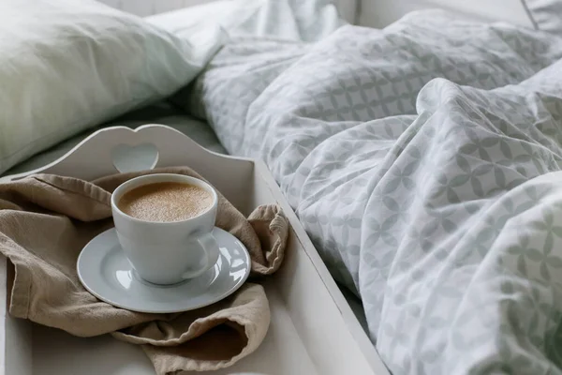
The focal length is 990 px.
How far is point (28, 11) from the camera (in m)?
1.117
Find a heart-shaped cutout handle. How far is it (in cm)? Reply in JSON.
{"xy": [135, 157], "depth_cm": 99.7}
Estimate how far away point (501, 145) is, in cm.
78.7
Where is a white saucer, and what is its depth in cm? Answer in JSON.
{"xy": [159, 298], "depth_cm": 84.2}
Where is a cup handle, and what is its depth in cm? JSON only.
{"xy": [209, 255], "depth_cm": 84.3}
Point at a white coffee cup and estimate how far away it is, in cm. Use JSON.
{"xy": [167, 237], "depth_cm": 81.9}
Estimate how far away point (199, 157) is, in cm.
100.9
